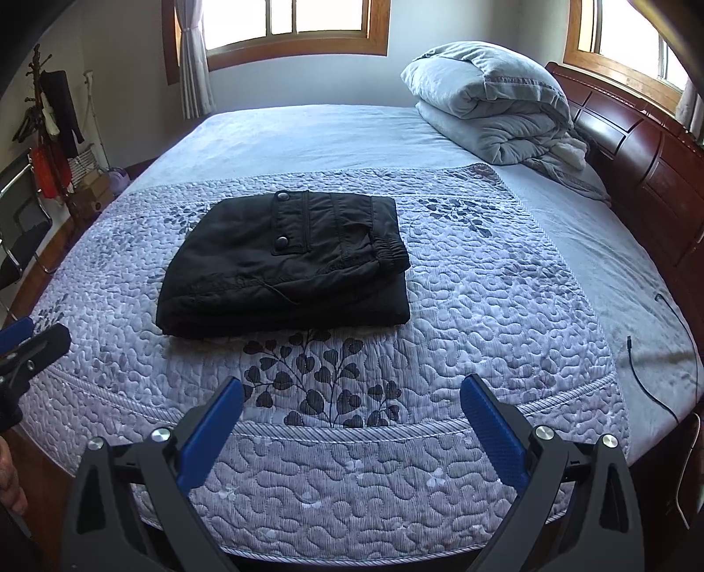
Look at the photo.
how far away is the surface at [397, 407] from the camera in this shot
28.0cm
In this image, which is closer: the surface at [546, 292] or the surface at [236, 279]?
the surface at [236, 279]
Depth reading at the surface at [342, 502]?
21.3cm
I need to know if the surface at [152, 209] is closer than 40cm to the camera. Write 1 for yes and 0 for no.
0
